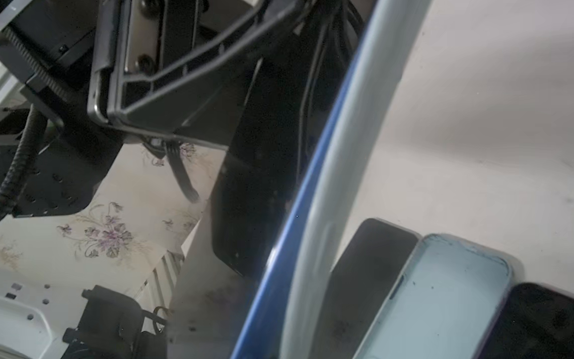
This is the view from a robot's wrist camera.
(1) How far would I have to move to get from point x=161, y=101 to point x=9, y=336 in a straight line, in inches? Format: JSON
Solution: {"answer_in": 13.8}
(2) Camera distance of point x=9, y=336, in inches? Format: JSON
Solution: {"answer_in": 12.8}
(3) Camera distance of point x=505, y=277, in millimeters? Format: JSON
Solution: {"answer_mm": 229}
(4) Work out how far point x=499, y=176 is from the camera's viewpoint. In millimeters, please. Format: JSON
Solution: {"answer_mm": 275}
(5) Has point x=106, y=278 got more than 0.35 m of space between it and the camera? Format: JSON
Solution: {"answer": true}
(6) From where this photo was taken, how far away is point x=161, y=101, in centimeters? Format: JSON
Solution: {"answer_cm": 11.7}
